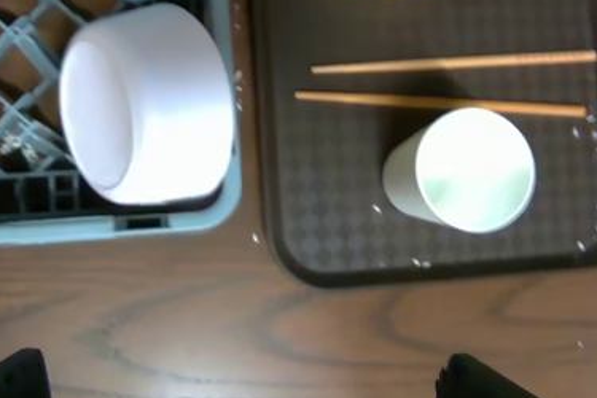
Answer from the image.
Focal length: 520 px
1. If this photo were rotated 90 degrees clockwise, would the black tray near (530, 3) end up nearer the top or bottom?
bottom
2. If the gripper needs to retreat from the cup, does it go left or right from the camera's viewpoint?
left
